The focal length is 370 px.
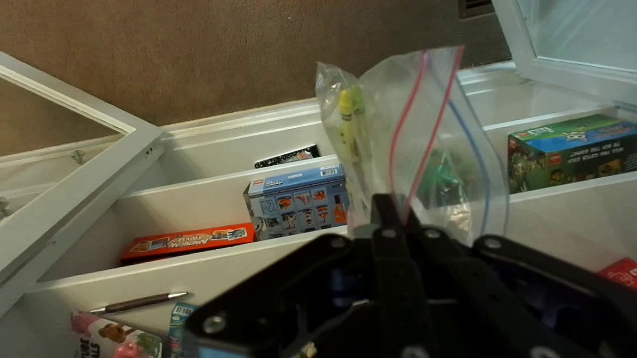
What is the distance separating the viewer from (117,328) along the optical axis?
51.1 cm

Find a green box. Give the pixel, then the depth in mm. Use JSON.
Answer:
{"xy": [573, 156], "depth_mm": 653}

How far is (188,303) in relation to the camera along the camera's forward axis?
51.9cm

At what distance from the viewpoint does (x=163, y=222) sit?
0.797m

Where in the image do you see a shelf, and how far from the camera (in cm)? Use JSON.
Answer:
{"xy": [173, 211], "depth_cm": 78.7}

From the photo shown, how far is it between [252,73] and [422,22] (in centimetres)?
52.3

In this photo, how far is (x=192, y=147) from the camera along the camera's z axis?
41.20 inches

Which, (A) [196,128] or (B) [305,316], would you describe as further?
(A) [196,128]

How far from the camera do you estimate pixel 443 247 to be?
4.71 inches

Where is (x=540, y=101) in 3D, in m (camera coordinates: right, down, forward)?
(0.593, -0.215, 0.994)

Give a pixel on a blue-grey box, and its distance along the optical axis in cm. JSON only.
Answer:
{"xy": [298, 204], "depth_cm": 72.6}

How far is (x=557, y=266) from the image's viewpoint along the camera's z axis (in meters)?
0.109

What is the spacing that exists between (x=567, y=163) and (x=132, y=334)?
0.761m

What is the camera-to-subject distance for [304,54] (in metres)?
1.079

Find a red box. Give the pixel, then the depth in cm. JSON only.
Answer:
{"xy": [192, 242], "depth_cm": 76.2}

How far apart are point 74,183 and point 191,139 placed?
413 mm

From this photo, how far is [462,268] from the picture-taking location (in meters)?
0.101

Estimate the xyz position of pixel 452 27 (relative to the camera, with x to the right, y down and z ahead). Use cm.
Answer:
(38.9, -45.6, 108.8)

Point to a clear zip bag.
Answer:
(413, 124)

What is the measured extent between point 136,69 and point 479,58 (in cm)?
103.0

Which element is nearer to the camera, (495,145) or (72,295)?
(72,295)

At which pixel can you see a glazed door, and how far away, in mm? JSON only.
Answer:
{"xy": [82, 194], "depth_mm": 643}
